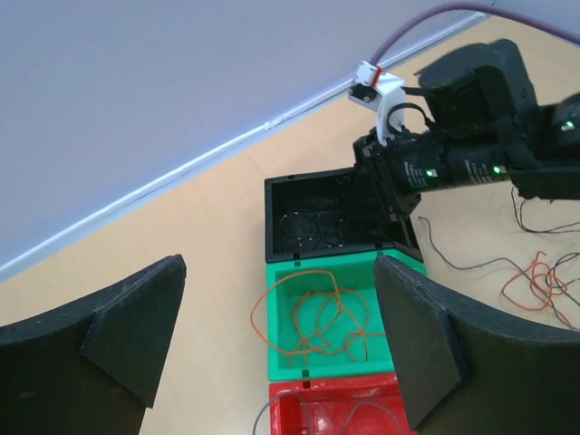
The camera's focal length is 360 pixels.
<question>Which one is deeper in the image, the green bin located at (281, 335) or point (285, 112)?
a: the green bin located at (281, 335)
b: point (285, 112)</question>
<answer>b: point (285, 112)</answer>
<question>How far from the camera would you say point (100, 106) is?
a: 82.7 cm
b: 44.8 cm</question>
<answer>b: 44.8 cm</answer>
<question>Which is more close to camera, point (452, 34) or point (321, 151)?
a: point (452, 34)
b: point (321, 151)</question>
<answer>b: point (321, 151)</answer>
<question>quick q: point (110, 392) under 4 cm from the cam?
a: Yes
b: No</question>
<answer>b: No</answer>
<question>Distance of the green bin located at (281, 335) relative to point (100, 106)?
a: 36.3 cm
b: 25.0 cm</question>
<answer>a: 36.3 cm</answer>
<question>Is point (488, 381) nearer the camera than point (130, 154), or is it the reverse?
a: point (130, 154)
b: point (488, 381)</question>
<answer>b: point (488, 381)</answer>
